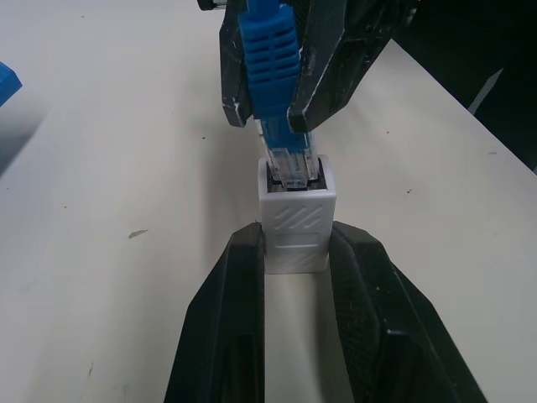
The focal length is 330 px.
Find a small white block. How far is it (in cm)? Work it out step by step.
Position in the image: (297, 218)
Opposite edges: (261, 217), (333, 213)
Size in pixels = sqrt((333 - 261)^2 + (217 - 213)^2) = 72 px
Physical size ≈ 1.9 cm
Depth = focal length * physical size / size in pixels = 330 * 1.9 / 72 = 8.7 cm
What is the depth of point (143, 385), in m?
0.086
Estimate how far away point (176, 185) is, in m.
0.134
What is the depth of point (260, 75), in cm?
7.0
